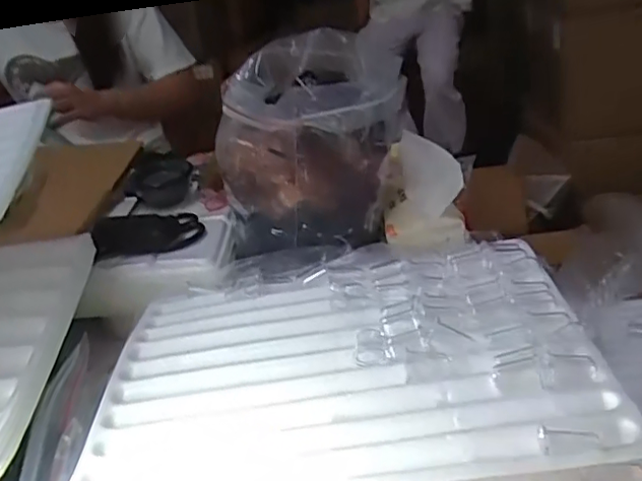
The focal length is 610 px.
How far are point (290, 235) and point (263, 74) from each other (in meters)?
0.18

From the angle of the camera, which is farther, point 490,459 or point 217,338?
point 217,338

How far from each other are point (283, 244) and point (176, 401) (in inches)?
9.46

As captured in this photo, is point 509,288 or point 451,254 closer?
point 509,288

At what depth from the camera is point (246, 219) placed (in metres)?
0.69

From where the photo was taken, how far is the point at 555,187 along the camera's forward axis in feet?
5.11

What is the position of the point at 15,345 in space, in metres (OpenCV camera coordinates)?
(-0.259, 0.089, 0.515)

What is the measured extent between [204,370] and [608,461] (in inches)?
12.18

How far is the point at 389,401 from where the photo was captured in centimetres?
44.5

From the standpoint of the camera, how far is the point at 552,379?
430 mm

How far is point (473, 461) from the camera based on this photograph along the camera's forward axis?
1.253ft

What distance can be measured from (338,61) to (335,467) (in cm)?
48.8

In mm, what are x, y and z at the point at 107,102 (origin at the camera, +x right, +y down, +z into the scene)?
(-409, -263, 1163)

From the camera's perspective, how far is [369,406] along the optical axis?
444mm

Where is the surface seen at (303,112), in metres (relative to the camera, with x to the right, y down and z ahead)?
(-0.017, -0.124, 0.588)

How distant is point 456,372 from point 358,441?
0.10 m

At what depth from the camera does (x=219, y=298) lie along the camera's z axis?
0.62m

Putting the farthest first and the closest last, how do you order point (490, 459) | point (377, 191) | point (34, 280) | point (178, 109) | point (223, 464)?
point (178, 109) > point (377, 191) > point (34, 280) > point (223, 464) > point (490, 459)

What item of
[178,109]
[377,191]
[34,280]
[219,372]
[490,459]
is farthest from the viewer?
[178,109]

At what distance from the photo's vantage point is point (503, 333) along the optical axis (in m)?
0.48

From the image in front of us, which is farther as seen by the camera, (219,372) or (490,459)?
(219,372)

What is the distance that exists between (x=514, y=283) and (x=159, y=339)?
0.33 m

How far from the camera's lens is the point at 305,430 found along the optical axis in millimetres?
437
